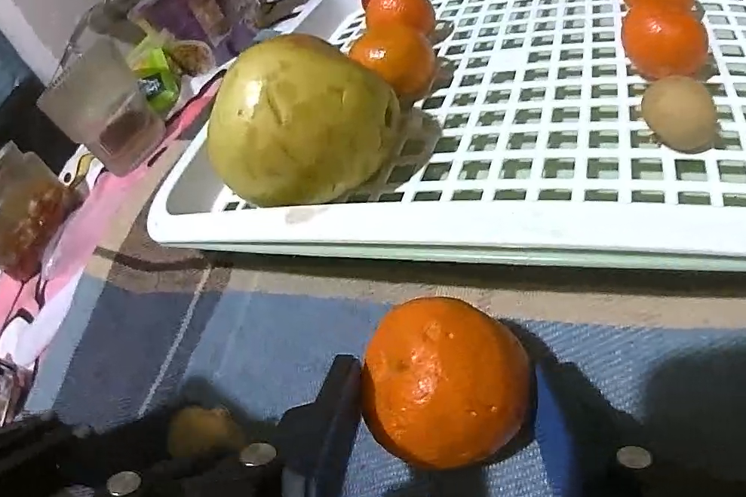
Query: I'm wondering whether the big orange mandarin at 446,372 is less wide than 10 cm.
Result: yes
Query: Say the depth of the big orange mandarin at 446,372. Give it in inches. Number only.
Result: 4
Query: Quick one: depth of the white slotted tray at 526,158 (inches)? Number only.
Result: 7
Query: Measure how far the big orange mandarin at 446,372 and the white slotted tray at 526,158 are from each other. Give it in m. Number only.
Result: 0.10
